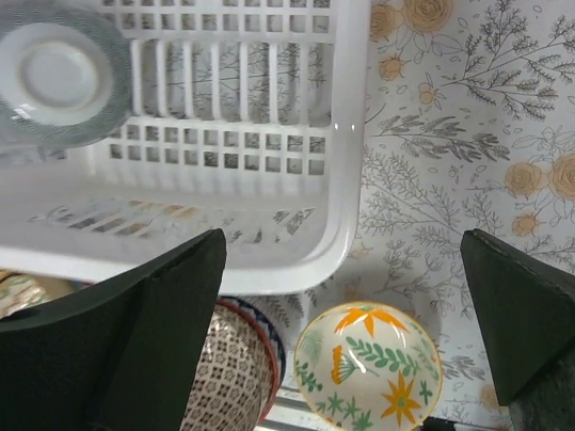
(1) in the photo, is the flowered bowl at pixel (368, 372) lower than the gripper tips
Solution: Yes.
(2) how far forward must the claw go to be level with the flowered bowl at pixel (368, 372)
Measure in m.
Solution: Around 0.030 m.
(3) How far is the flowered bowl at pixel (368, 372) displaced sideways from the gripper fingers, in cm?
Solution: 2.2 cm right.
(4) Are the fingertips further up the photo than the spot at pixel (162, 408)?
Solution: Yes.
